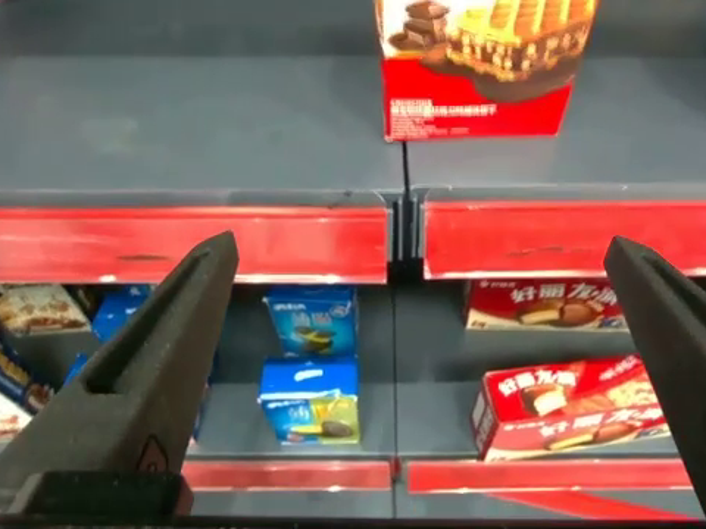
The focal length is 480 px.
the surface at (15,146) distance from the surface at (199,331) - 25.3 centimeters
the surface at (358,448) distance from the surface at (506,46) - 48.2 centimeters
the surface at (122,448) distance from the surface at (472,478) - 57.4 centimeters
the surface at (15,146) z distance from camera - 28.2 centimeters
